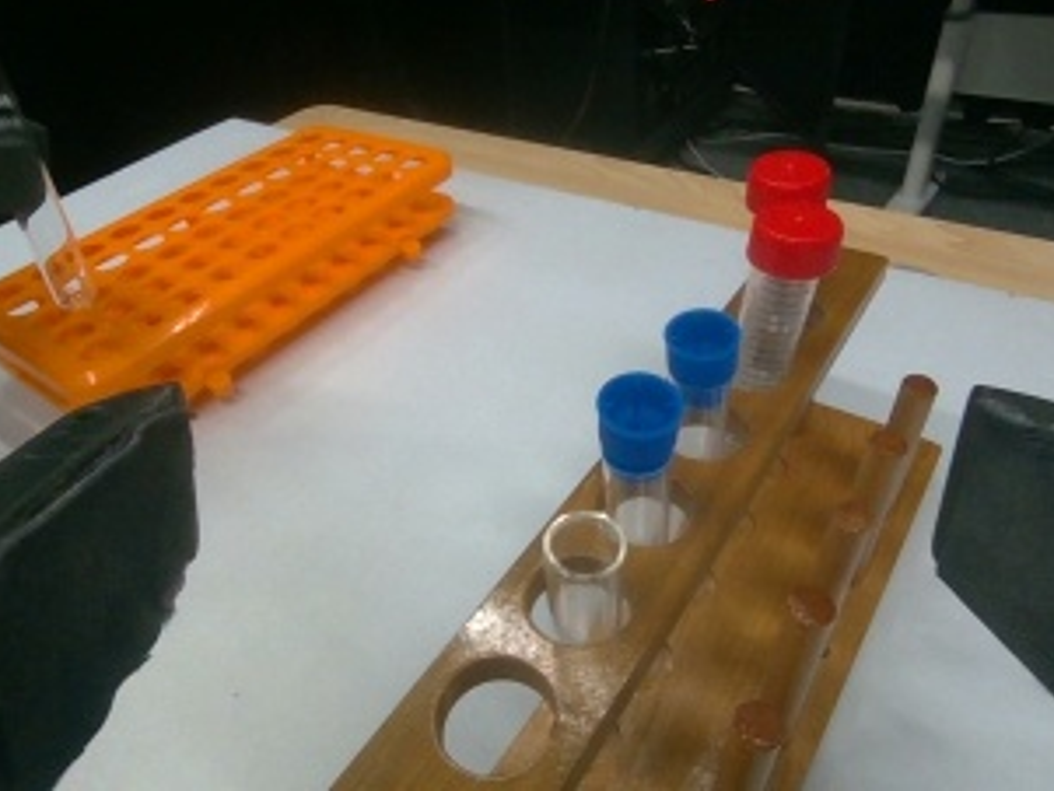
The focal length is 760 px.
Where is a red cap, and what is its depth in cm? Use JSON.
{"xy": [793, 250], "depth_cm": 17.6}
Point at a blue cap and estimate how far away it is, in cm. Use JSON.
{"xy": [639, 400], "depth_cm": 15.0}
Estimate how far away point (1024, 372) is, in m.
0.318
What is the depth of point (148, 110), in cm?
123.4
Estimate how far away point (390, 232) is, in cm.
42.9
